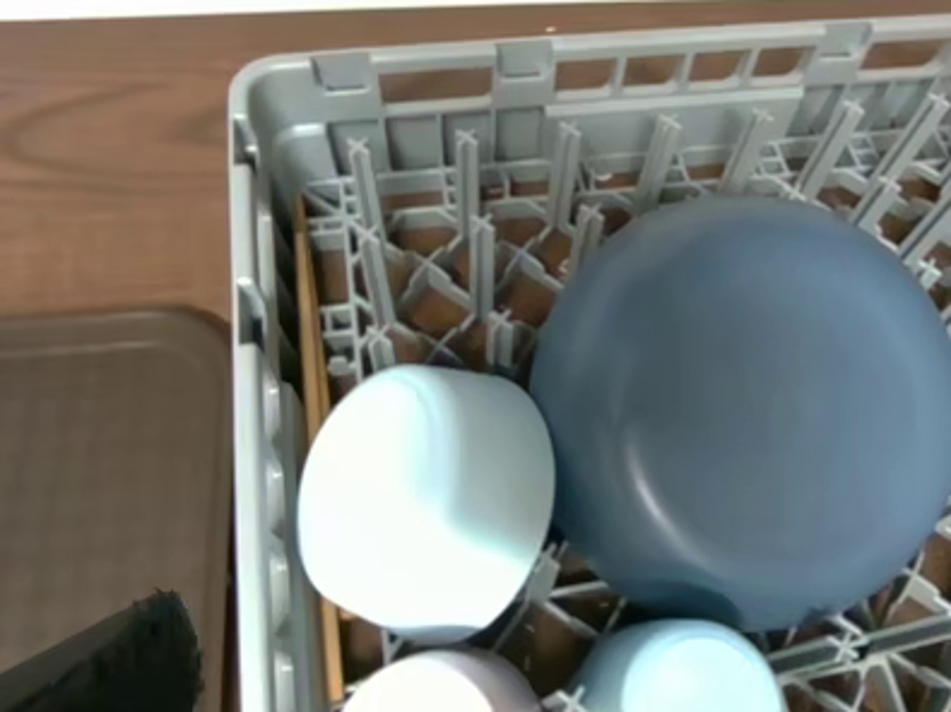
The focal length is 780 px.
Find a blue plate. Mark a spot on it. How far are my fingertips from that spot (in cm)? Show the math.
Where the fingertips would meet: pixel (561, 658), depth ≈ 9.5 cm
Blue plate: pixel (749, 412), depth ≈ 31.0 cm
Ahead = object depth − fingertip depth = 31.0 − 9.5 = 21.5 cm
Right of the fingertips ≈ 7.4 cm
Down from the fingertips ≈ -1.9 cm
Total distance = √(ahead² + right² + down²) = √(21.5² + 7.4² + (-1.9)²) = 22.8 cm
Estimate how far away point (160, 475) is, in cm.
38.9
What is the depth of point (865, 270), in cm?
32.4
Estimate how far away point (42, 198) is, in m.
0.457
